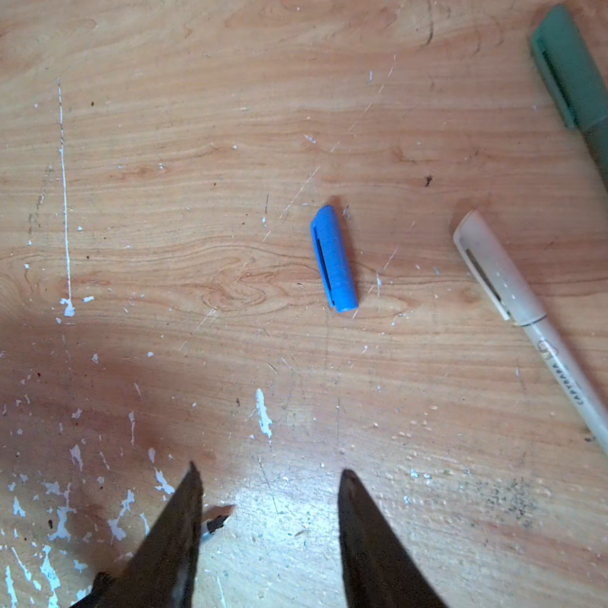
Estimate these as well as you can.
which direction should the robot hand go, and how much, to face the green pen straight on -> 14.5 cm to the right, then 10.6 cm up
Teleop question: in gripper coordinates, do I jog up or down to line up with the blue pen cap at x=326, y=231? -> Up
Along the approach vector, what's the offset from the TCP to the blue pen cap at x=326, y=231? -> Approximately 12.7 cm
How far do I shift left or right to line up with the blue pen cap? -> 3.5 cm to the right
